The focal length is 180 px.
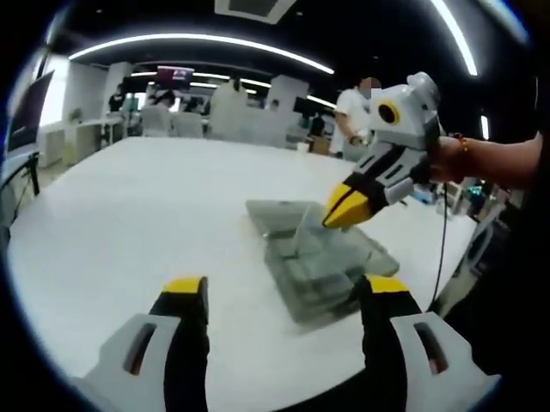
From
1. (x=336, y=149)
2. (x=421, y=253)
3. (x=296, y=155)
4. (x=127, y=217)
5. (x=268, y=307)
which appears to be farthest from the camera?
(x=336, y=149)

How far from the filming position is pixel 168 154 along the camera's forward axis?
2.016 ft

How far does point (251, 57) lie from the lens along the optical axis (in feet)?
11.529

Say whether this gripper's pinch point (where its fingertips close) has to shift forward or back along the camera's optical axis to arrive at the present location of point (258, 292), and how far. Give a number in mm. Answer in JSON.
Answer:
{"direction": "forward", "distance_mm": 72}

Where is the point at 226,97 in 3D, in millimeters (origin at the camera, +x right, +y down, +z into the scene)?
(-652, -1189, 1813)

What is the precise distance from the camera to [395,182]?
5.88 inches

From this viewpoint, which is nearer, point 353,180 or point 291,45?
point 353,180

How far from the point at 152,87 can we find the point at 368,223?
4312 millimetres

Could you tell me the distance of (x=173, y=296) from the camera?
0.071 metres

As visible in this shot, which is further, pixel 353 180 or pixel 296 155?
pixel 296 155

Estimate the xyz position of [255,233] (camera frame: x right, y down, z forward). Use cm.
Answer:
(-4.5, 5.7, 30.2)

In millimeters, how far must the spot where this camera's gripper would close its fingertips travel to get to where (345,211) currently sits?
85

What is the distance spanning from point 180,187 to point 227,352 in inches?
14.65

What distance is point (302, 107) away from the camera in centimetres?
371.3

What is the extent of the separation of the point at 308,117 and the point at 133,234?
4209 mm

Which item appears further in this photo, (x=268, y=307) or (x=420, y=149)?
(x=268, y=307)

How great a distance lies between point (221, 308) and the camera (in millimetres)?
163

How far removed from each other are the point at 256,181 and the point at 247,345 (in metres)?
0.441

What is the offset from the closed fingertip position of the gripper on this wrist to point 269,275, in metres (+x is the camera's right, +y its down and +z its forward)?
(-0.015, 0.049, 0.099)

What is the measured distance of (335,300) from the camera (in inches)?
6.27

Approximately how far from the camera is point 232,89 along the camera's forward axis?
5.924ft

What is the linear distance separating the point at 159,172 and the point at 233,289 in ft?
1.394

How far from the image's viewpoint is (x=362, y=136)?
1.326m

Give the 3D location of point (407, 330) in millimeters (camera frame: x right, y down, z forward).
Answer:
(51, 54, 47)

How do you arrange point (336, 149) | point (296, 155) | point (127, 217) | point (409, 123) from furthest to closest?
point (336, 149)
point (296, 155)
point (127, 217)
point (409, 123)

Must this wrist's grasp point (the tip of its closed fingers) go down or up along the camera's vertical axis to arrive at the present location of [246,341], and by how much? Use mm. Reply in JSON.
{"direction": "down", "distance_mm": 86}

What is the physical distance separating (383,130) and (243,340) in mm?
269
